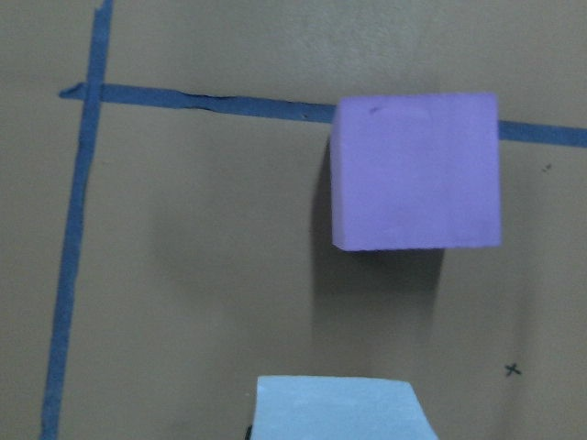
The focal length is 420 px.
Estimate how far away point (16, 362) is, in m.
0.219
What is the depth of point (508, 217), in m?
0.219
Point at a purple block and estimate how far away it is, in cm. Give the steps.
Position in the image: (415, 159)
Opposite edges: (413, 95), (417, 247)
Size in pixels = √((417 - 413)² + (247 - 95)²) = 152 px
Real size ≈ 5.8 cm
Depth = focal length × real size / size in pixels = 420 × 5.8 / 152 = 16.0 cm
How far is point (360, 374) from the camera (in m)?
0.218
